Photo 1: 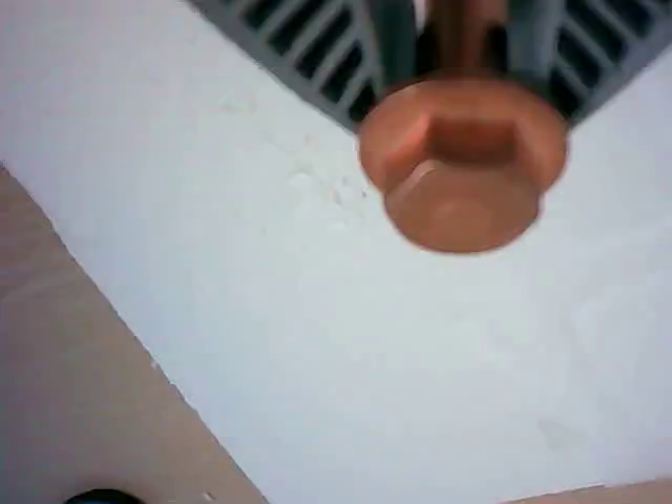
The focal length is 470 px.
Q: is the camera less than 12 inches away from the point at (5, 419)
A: yes
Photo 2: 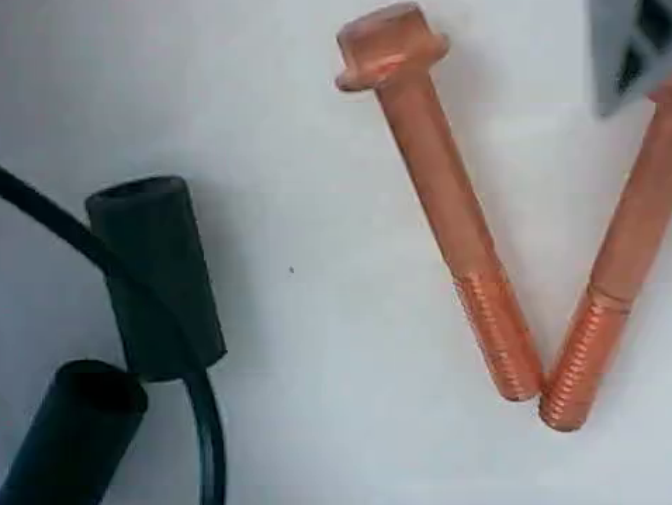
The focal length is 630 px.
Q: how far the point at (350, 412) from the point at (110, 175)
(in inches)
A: 3.7
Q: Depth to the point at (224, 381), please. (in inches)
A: 7.1
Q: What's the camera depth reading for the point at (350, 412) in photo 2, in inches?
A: 7.1
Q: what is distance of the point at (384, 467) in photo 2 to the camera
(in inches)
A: 7.1
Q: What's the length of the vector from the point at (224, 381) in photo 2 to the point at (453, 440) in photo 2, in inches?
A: 2.6
